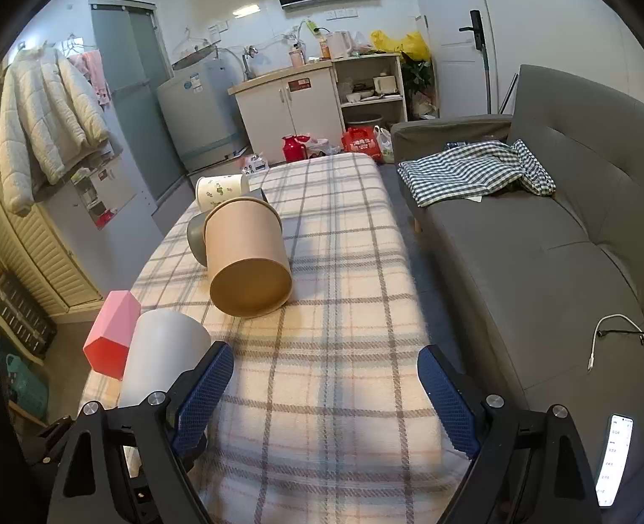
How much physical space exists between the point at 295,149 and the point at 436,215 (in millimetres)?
1131

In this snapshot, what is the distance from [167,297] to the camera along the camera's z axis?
0.29m

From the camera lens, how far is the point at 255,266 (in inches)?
7.89

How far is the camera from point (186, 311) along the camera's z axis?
265 millimetres

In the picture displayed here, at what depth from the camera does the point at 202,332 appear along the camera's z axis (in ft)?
0.61

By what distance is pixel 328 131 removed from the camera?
1705 mm

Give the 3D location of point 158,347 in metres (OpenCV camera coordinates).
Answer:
(-0.115, 0.058, 0.149)

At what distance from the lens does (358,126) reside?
1.71 metres

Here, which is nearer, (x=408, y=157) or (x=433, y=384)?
(x=433, y=384)

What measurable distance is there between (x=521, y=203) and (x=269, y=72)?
6.746 ft

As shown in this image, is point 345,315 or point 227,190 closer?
point 345,315

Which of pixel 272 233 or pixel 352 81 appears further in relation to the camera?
pixel 352 81

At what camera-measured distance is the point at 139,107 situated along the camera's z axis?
124.6cm

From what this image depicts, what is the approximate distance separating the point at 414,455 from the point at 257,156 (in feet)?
6.29

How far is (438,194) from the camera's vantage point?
68.2 centimetres

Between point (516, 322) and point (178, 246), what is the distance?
604 millimetres

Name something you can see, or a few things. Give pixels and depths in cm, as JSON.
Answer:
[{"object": "pink cup", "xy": [112, 337], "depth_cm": 18.5}]

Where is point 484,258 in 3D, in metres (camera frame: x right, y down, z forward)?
(0.353, -0.011, 0.487)
